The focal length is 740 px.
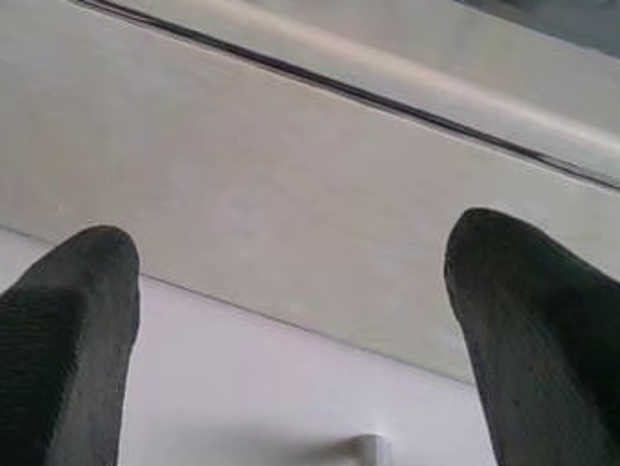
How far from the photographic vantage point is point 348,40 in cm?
16.9

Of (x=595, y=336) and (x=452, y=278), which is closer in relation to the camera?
(x=595, y=336)

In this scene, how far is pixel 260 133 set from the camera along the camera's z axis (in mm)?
177

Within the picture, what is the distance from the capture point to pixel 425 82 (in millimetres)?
171

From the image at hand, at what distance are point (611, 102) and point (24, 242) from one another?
166mm

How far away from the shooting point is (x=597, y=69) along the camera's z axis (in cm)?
22.3

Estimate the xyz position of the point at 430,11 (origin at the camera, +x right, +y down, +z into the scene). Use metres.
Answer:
(0.034, -0.064, 0.214)

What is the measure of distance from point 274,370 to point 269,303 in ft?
0.093

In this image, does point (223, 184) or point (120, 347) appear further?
point (223, 184)

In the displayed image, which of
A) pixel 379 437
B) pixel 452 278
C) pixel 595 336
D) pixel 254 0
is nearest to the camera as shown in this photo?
pixel 595 336

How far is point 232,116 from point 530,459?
115mm

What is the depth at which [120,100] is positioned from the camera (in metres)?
0.175

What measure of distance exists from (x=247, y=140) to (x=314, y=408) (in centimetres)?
9.7

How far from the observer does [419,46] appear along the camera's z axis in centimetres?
18.2

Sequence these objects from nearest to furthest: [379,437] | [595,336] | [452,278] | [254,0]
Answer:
[595,336] → [452,278] → [254,0] → [379,437]

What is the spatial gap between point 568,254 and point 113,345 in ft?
0.178

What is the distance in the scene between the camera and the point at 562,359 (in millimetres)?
73

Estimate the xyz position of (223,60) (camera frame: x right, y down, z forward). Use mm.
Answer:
(-20, -40, 167)

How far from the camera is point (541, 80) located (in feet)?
0.635

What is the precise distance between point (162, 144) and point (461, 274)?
10.0cm

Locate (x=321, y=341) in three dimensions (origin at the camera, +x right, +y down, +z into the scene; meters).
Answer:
(0.003, 0.031, 0.219)

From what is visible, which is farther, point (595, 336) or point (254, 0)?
point (254, 0)

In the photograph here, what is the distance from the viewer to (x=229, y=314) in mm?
216
